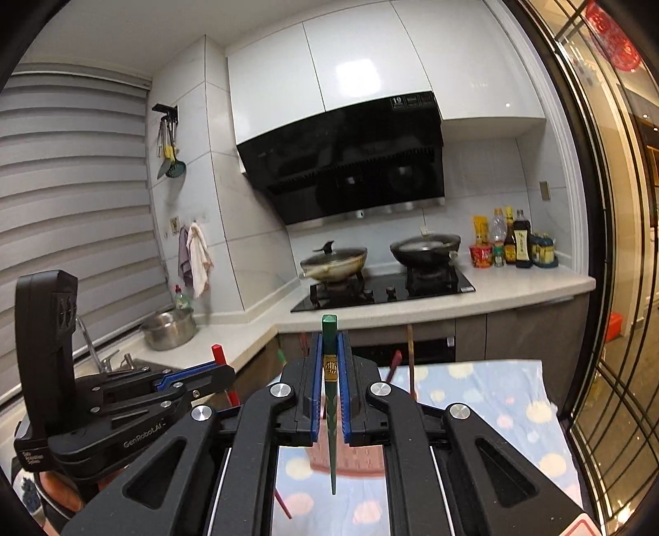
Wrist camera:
**Question:** For pixel [340, 212] and pixel [447, 320], whose distance to the camera is larger?
**Answer:** Pixel [340, 212].

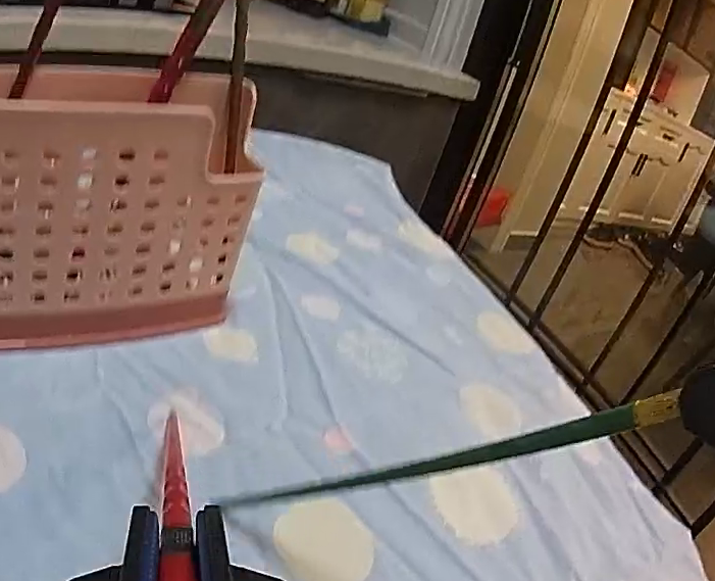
**Question:** For pixel [217, 154] and pixel [301, 4], whose distance to the camera is larger?
**Answer:** Pixel [301, 4].

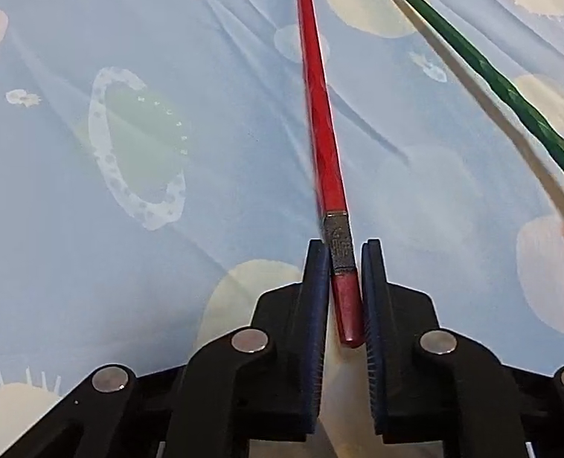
**Question:** For pixel [126, 114] and pixel [205, 291], whose distance to the camera is larger?
**Answer:** Pixel [126, 114].

